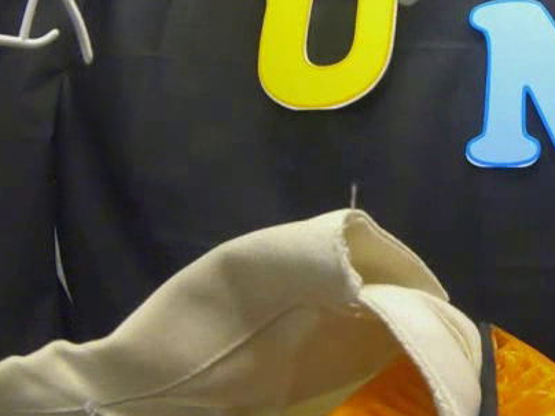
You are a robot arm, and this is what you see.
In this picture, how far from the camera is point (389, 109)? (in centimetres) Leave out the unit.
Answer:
59.8
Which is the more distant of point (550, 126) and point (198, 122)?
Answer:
point (198, 122)
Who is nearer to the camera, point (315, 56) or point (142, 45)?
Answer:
point (315, 56)
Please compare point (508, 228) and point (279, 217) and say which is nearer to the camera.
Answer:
point (508, 228)
